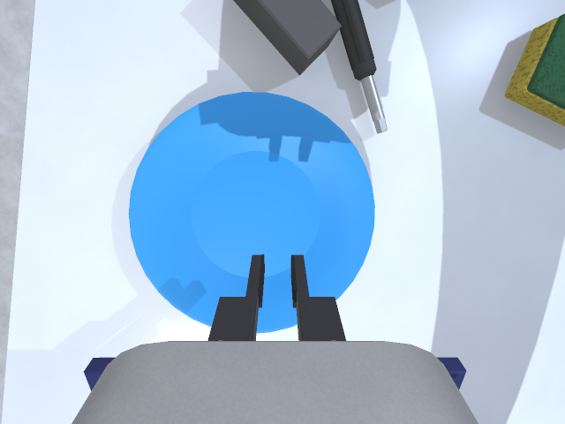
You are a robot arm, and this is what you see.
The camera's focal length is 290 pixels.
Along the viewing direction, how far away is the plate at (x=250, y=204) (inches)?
Looks like 8.9 inches.
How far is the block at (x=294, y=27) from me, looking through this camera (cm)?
18.2 centimeters, roughly.
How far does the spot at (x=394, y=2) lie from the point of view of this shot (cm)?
22.1 centimeters.
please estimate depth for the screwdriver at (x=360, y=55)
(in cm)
The camera is 20.7 centimeters from the screwdriver at (x=360, y=55).
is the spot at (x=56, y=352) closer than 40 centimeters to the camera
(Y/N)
Y
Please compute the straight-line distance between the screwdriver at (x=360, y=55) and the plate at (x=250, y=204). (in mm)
The distance is about 136 millimeters.
